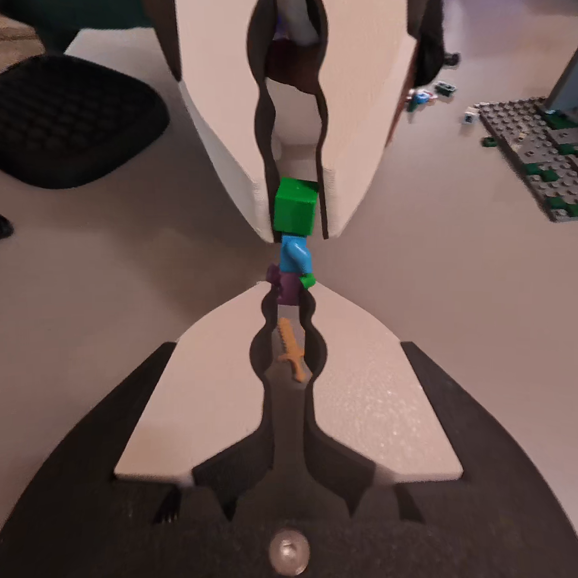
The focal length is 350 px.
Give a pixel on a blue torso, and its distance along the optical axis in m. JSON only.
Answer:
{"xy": [295, 256], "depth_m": 0.112}

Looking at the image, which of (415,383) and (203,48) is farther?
(203,48)

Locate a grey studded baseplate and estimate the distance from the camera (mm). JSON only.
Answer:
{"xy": [574, 171], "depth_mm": 232}

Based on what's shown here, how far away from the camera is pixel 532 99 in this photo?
0.282 metres

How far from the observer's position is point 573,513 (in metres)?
0.129

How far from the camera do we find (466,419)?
0.072 meters

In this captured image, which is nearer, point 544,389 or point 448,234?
point 544,389

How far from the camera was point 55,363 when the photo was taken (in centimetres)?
17.4

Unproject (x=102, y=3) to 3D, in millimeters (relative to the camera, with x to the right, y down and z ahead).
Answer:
(-111, -168, 217)

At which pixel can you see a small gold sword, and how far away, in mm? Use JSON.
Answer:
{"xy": [292, 351], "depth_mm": 170}

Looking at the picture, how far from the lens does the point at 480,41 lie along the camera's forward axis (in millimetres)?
351

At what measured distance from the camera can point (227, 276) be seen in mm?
201

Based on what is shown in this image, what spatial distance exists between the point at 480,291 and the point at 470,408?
0.132 m

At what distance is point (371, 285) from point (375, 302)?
0.038 feet

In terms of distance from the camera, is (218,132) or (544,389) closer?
(218,132)

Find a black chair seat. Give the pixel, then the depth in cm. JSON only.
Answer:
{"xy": [54, 118], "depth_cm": 26.9}

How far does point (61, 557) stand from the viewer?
0.164 feet

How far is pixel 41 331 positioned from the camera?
0.609 feet

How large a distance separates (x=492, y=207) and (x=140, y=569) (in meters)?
0.249

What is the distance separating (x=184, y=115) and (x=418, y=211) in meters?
0.209

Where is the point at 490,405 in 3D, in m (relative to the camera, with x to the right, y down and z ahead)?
(0.091, 0.053, 0.153)
